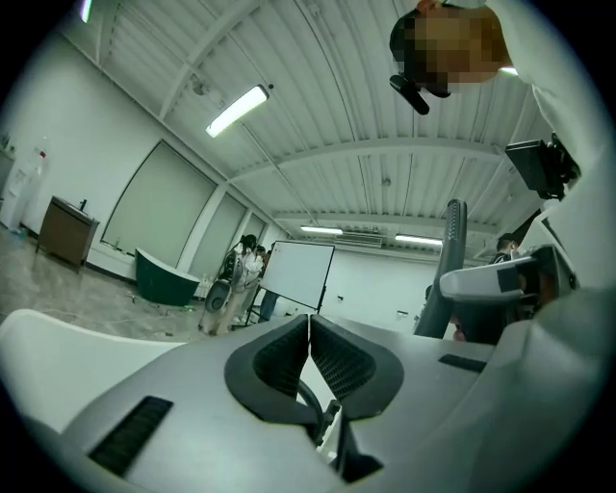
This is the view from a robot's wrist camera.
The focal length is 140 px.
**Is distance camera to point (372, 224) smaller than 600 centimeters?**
yes

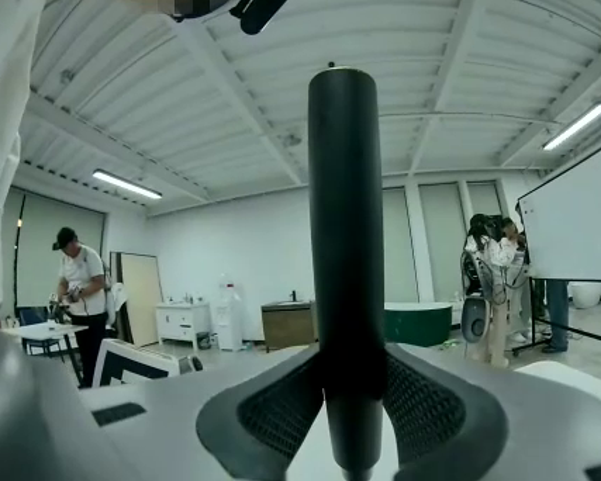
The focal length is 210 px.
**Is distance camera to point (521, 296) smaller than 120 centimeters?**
no

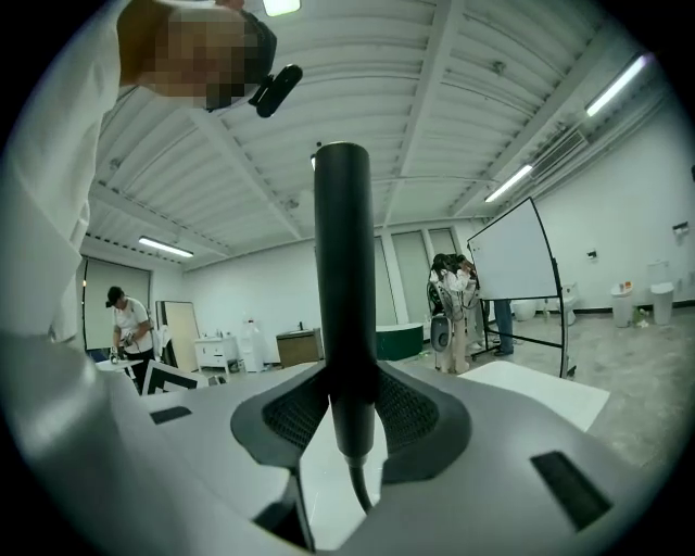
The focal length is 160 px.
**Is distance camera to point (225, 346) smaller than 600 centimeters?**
yes

